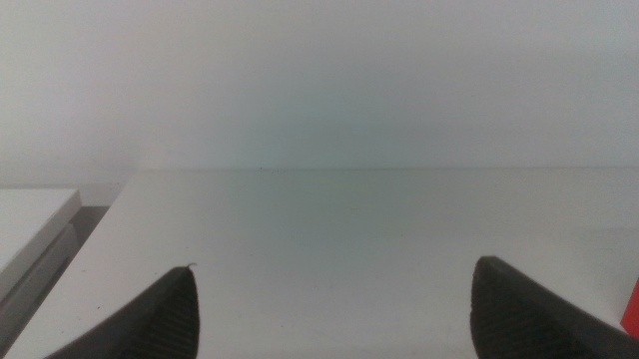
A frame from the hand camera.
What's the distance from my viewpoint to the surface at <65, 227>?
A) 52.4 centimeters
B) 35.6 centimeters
A
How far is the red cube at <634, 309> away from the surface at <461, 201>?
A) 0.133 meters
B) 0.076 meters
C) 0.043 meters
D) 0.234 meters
D
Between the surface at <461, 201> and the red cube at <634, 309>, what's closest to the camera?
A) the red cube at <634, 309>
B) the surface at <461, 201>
A
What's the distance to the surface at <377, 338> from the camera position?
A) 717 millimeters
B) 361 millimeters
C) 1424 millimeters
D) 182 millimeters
B
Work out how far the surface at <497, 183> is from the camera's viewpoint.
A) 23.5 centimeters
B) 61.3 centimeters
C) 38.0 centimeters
B
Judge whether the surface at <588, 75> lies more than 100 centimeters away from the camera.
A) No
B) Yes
A
